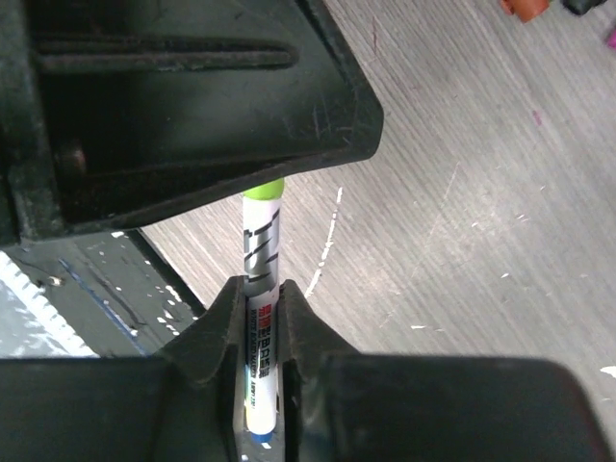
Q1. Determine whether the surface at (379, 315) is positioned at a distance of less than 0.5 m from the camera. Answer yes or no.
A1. yes

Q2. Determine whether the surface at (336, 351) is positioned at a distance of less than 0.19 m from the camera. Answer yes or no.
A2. yes

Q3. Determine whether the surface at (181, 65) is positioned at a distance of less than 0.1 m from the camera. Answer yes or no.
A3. yes

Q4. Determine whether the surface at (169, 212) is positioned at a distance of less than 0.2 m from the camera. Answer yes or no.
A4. yes

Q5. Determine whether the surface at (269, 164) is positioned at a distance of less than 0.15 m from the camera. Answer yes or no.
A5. yes

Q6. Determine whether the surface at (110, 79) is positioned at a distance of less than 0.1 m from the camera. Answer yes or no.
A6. yes

